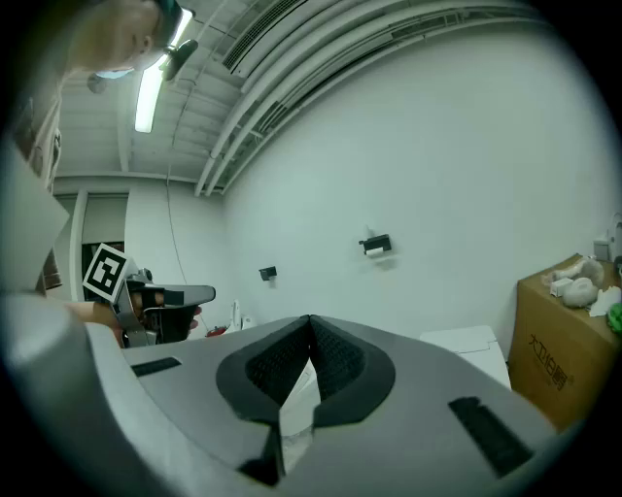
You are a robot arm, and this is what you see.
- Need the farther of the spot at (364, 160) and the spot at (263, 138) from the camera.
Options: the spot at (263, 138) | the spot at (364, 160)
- the spot at (263, 138)
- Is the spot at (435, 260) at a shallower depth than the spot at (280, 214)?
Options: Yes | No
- Yes
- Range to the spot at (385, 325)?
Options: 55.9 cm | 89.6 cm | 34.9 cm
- 89.6 cm
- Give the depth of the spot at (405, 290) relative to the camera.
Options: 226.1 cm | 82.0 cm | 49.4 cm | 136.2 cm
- 82.0 cm
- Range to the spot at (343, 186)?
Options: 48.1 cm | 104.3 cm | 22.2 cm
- 104.3 cm
